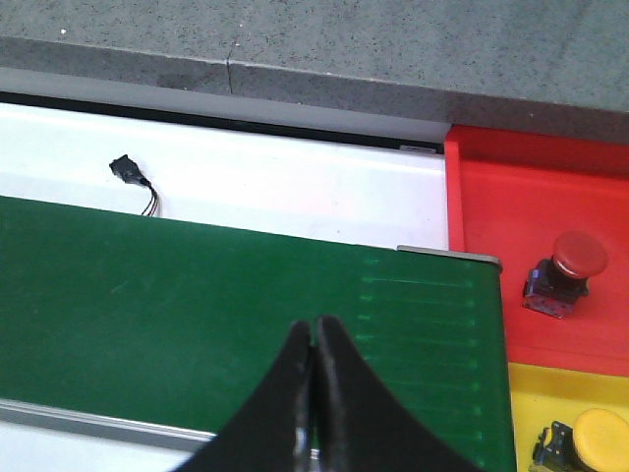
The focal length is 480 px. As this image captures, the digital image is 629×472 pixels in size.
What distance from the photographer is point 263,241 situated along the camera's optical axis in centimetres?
36.5

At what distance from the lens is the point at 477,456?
0.926 feet

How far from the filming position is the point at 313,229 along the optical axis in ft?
1.490

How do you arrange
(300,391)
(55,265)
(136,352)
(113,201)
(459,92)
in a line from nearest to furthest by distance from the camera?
(300,391) < (136,352) < (55,265) < (459,92) < (113,201)

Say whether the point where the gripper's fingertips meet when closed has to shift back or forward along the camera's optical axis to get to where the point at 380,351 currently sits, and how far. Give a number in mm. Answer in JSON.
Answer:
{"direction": "forward", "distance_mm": 201}

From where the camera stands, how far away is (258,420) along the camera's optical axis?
73 millimetres

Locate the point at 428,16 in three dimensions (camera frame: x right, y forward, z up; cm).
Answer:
(11.4, 50.0, 21.6)

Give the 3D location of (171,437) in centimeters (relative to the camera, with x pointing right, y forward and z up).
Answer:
(-9.1, 30.3, -13.2)

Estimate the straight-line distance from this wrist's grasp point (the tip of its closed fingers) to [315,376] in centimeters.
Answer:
2.6

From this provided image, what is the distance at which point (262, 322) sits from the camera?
1.079 ft

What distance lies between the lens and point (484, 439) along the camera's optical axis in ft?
0.946

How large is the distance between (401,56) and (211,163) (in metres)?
0.217

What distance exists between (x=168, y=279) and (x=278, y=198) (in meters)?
0.161

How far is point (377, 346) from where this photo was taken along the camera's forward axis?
1.049 feet

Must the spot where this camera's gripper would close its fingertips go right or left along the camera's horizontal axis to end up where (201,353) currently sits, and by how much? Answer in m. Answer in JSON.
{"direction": "left", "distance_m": 0.076}

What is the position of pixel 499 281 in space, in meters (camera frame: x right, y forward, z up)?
(0.132, 0.350, -0.040)

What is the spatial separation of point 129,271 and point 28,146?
0.257m

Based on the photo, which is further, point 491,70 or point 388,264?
point 491,70

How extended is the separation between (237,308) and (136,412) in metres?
0.088

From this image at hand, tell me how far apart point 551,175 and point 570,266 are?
174 mm

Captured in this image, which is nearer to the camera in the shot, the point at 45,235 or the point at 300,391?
the point at 300,391

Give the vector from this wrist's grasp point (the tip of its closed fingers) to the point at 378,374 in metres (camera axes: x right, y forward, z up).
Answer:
(0.039, 0.193, -0.063)

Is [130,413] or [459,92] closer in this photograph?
[130,413]

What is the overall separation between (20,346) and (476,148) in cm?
42.7

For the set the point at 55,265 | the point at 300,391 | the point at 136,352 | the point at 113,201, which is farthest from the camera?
the point at 113,201

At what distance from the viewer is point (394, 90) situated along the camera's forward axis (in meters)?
0.444

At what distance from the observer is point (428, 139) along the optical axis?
0.507 m
